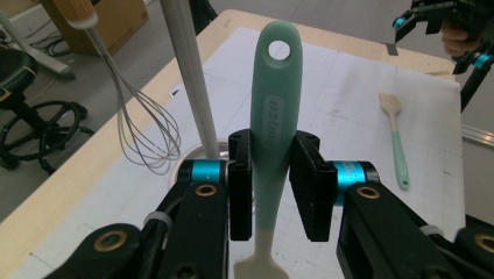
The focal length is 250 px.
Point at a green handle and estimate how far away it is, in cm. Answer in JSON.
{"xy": [276, 78], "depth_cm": 8.6}
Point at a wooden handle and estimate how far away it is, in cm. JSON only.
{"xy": [80, 22], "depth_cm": 14.5}
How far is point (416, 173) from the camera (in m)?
0.385
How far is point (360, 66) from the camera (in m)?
0.537
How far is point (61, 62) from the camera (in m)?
1.568
